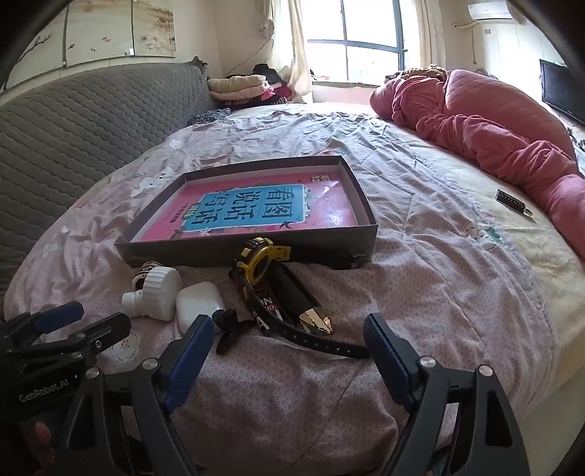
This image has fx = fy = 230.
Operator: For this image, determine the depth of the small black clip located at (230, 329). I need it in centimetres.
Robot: 16.0 cm.
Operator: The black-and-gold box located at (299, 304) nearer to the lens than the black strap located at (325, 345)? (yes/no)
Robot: No.
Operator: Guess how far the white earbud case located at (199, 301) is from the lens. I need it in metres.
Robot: 0.180 m.
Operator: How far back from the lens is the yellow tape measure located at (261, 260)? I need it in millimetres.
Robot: 186 mm.
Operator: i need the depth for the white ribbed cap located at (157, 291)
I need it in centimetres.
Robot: 16.5 cm.
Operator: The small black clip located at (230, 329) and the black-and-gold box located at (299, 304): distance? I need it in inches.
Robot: 2.2 in.
